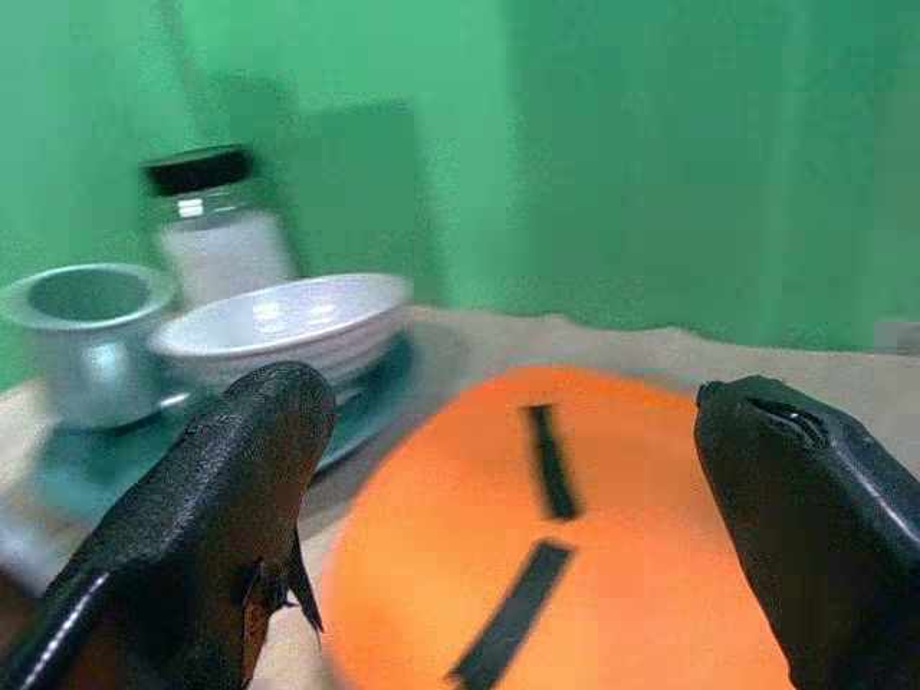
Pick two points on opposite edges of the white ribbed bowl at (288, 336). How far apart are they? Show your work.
Physical size ≈ 13.1 cm
Edge pixels: (148, 343), (397, 331)
Size in pixels = √((397 - 148)² + (343 - 331)²) = 249 px
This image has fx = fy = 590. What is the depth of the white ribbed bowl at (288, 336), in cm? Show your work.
Distance from the camera = focal length × physical size / size in pixels = 590 × 13.1 / 249 = 31.0 cm
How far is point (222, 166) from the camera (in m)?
0.42
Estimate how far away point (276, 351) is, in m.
0.29
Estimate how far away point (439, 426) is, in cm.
31.0
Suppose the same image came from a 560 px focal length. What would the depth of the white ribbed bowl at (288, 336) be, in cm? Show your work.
Distance from the camera = focal length × physical size / size in pixels = 560 × 13.1 / 249 = 29.5 cm
